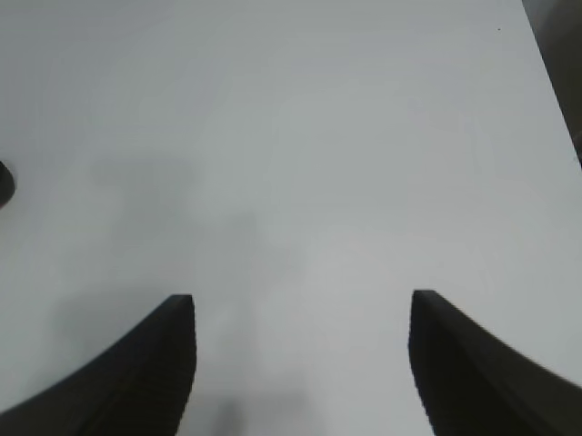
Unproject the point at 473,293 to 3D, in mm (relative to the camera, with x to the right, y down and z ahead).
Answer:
(145, 73, 364)

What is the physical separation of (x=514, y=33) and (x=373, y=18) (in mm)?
161

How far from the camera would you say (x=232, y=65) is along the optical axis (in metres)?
0.502

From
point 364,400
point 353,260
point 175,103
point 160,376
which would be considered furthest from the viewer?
point 175,103

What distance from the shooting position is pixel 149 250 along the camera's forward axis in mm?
386

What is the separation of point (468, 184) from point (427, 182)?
37mm

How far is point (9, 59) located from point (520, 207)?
54.9 cm

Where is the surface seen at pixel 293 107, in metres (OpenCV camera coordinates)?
(0.002, -0.098, 0.470)

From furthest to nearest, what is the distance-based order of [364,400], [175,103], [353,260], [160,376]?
[175,103] → [353,260] → [364,400] → [160,376]

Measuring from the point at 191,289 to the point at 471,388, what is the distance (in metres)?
0.308

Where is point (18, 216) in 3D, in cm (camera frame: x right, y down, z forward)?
(-24.0, 1.3, 40.4)

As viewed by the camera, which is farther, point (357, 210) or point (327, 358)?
point (357, 210)

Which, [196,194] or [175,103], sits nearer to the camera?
[196,194]

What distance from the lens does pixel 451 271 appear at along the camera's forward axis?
374 millimetres

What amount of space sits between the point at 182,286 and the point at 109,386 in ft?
0.990

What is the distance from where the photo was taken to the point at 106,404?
7.0 cm

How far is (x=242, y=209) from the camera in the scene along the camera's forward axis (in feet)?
1.333

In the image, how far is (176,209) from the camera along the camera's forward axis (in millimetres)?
407

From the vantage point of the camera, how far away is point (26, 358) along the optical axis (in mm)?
341

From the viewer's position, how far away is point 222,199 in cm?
41.1

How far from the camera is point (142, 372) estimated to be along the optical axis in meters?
0.084

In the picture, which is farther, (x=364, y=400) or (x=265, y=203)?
(x=265, y=203)

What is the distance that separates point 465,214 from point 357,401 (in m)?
0.185
